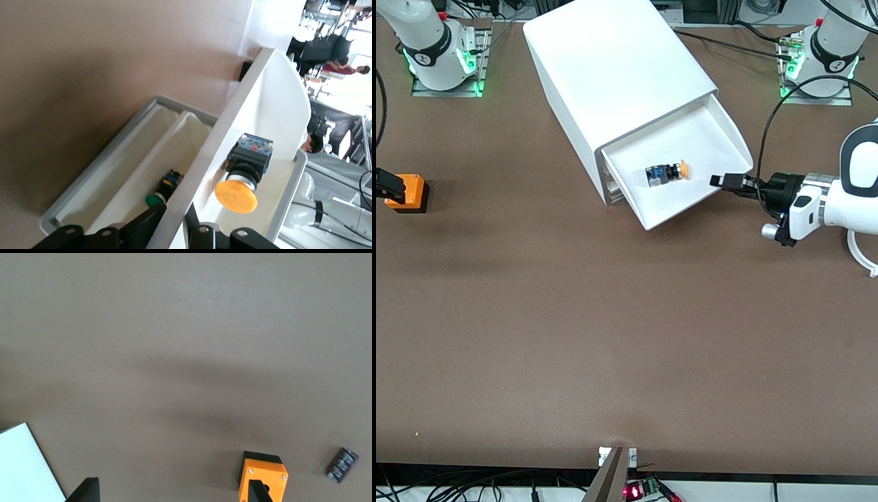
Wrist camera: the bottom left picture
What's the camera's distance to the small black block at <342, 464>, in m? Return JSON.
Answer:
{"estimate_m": 0.464}
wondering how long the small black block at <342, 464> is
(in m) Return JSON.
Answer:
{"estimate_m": 0.063}
